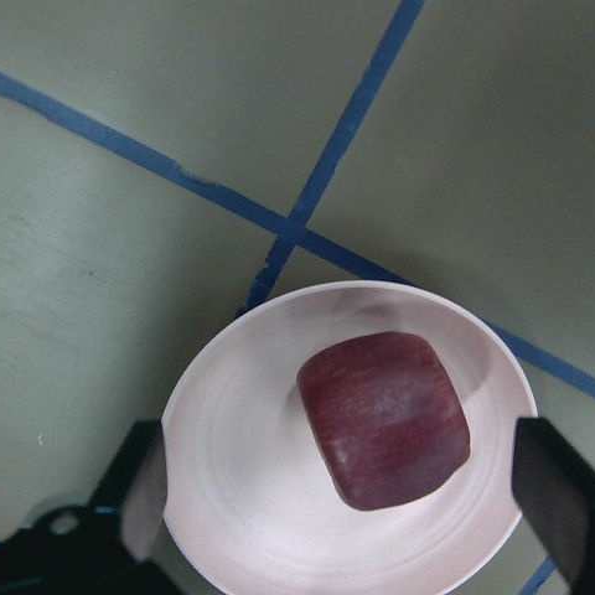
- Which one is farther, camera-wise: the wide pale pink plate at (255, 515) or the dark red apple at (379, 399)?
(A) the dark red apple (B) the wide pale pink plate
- (B)
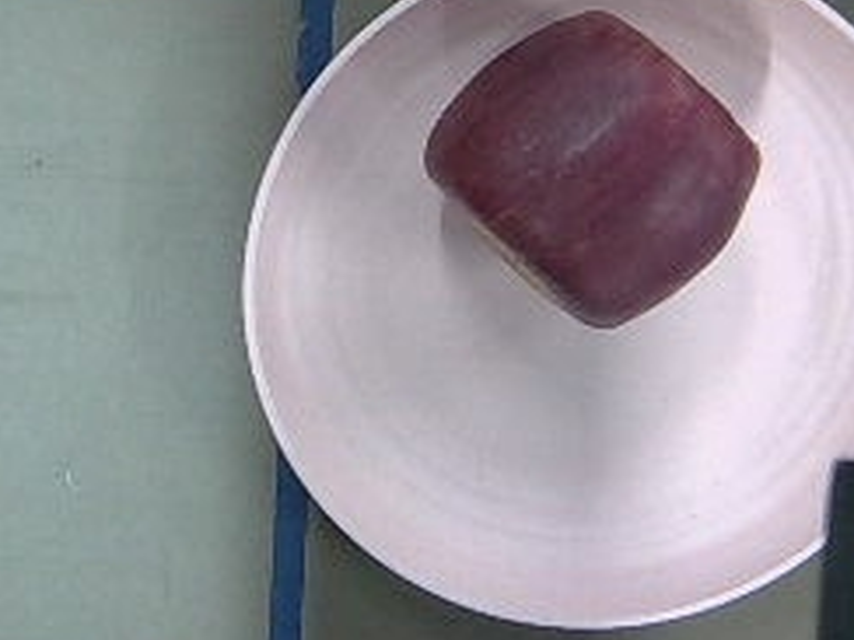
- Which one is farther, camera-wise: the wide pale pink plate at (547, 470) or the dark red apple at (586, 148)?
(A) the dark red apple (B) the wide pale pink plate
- (B)
